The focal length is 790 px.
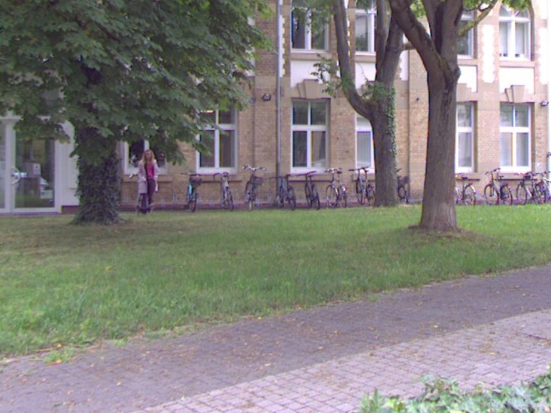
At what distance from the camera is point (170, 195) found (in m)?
23.8

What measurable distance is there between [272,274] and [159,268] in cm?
146

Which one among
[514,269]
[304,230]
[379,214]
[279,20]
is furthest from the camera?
[279,20]

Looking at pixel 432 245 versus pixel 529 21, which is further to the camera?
pixel 529 21

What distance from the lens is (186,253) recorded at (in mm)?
10706

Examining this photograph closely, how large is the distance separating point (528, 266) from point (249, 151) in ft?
50.7

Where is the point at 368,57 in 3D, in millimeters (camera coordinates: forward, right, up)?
(24705, 2983, 4561)

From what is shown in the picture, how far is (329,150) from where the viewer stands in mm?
24739

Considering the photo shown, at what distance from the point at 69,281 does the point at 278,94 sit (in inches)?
642

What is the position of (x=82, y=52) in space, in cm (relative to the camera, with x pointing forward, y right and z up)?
(943, -226, 176)

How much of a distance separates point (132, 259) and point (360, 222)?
6.04m

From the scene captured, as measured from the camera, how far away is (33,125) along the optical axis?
1002 cm

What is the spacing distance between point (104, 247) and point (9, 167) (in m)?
10.5

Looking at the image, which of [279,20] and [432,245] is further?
[279,20]

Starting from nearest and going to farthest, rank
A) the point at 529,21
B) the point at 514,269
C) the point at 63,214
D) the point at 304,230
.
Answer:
the point at 514,269, the point at 304,230, the point at 63,214, the point at 529,21

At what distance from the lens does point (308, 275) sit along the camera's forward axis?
844 centimetres

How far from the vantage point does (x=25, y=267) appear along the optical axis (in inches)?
377

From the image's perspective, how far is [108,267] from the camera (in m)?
9.41

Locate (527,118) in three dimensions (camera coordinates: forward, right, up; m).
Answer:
(26.54, 8.66, 2.90)

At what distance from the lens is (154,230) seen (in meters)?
14.5

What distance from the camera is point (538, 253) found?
10.1 m

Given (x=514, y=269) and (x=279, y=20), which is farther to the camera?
(x=279, y=20)

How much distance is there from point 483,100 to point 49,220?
14.5m
